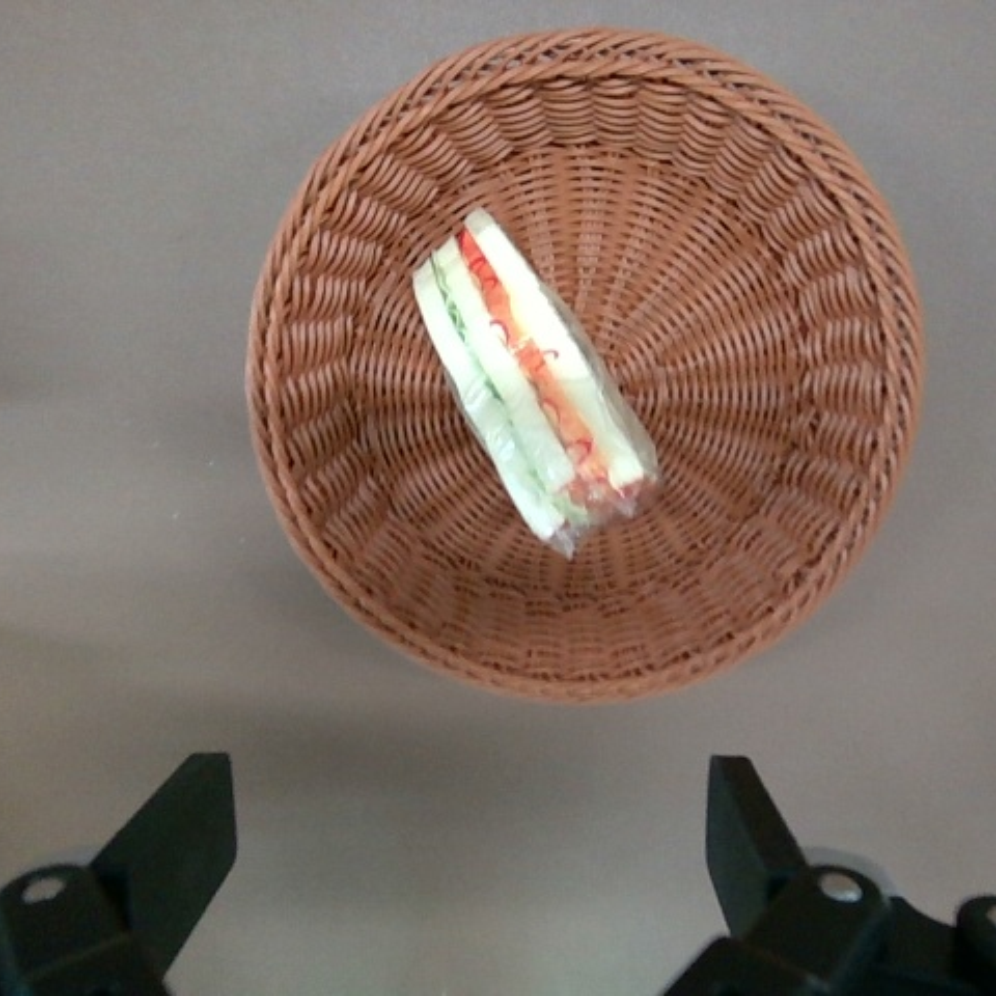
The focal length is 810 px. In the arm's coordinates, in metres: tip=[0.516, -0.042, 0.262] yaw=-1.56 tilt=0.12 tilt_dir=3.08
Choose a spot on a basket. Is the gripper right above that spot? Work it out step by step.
Basket: pixel (760, 272)
Where the gripper would land: (513, 467)
Offset right in the picture ≈ 0.116 m
Offset up in the picture ≈ 0.095 m
Picture right, in the arm's axes = (cos(yaw), sin(yaw)) = (cos(-1.56), sin(-1.56)) = (0.011, -1.000)
Picture up, in the arm's axes = (-sin(yaw), cos(yaw)) = (1.000, 0.011)
Move = offset right × picture right + offset up × picture up = 0.116 × (0.011, -1.000) + 0.095 × (1.000, 0.011) = (0.096, -0.115) m
New position = tip + move = (0.516, -0.042) + (0.096, -0.115) = (0.612, -0.157) m
Distance to move = √(0.096² + (-0.115)²) = 0.150 m
Lined up (within 0.02 m)? 0.150 ≥ 0.02, so no
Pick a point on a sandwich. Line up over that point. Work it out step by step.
Sandwich: pixel (532, 384)
Where the gripper would land: (513, 467)
Offset right in the picture ≈ 0.011 m
Offset up in the picture ≈ 0.056 m
Picture right, in the arm's axes = (cos(yaw), sin(yaw)) = (cos(-1.56), sin(-1.56)) = (0.011, -1.000)
Picture up, in the arm's axes = (-sin(yaw), cos(yaw)) = (1.000, 0.011)
Move = offset right × picture right + offset up × picture up = 0.011 × (0.011, -1.000) + 0.056 × (1.000, 0.011) = (0.056, -0.010) m
New position = tip + move = (0.516, -0.042) + (0.056, -0.010) = (0.572, -0.052) m
Distance to move = √(0.056² + (-0.010)²) = 0.057 m
Already lined up (within 0.02 m)? 0.057 ≥ 0.02, so no
